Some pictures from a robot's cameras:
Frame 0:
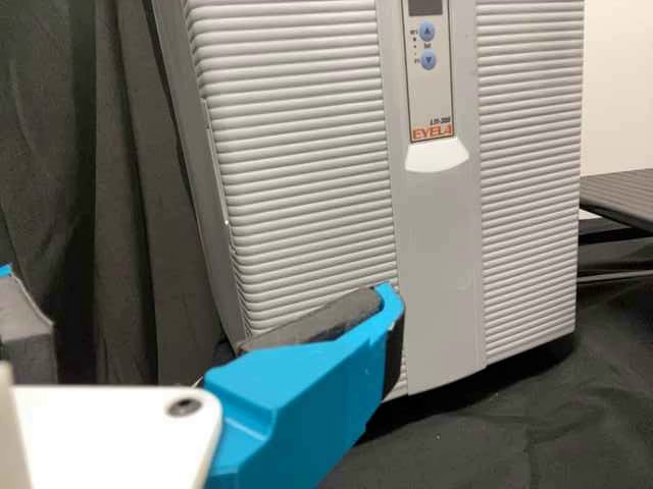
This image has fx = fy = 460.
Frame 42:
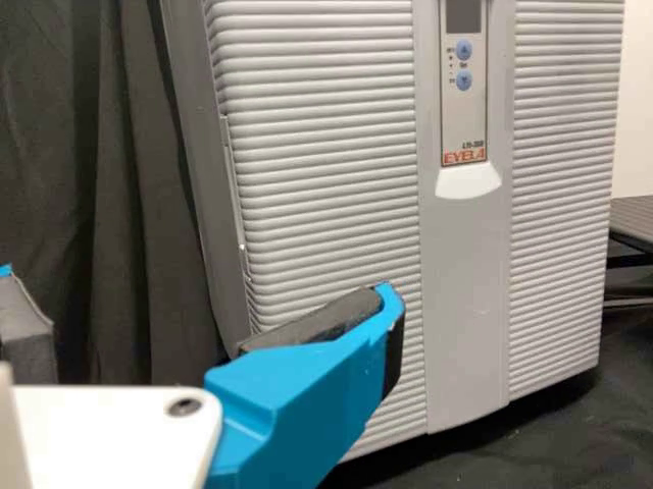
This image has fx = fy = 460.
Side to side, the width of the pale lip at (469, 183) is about 2.2 cm.
